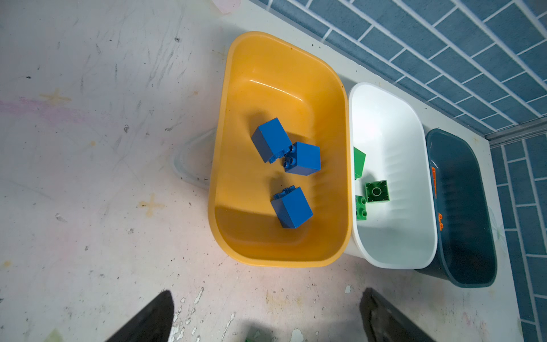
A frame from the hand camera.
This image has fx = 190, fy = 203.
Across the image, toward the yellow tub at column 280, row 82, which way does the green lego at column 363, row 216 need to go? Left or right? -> left
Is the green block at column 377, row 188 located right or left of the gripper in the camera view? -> right
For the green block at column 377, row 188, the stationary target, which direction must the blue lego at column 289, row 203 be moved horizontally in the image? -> right
